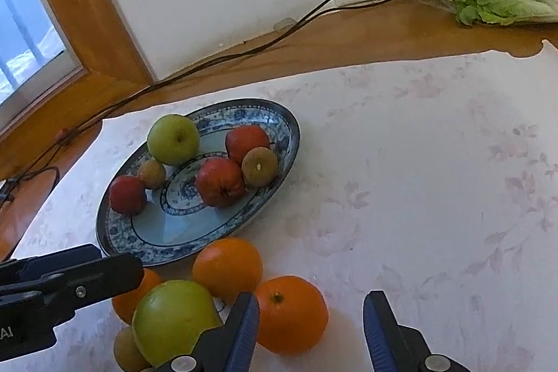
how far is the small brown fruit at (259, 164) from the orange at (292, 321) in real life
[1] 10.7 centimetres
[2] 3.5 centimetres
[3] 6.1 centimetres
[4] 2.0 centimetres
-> 1
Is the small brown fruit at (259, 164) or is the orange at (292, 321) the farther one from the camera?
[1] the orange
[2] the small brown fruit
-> 2
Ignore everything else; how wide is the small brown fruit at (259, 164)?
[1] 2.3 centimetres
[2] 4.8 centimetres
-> 1
